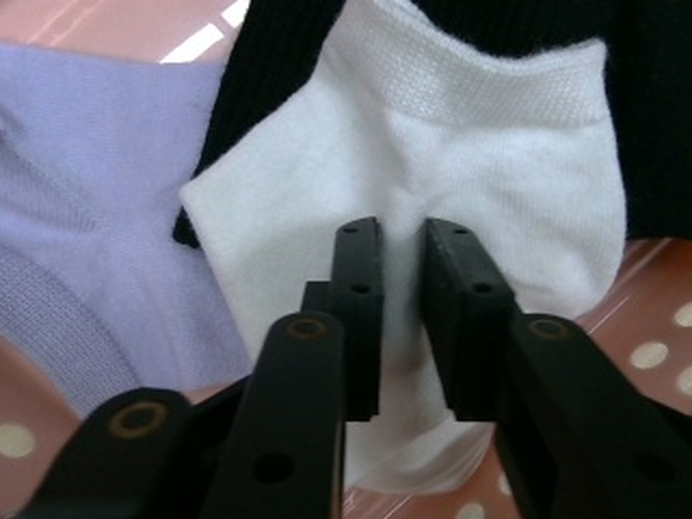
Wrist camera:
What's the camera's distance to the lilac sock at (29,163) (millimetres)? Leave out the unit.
113

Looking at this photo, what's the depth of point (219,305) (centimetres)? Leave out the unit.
12.1

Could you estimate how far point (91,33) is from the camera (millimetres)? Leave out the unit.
116

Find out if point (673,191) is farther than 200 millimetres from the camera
Nope

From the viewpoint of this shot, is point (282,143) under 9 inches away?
Yep

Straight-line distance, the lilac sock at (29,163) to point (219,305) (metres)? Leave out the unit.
0.055

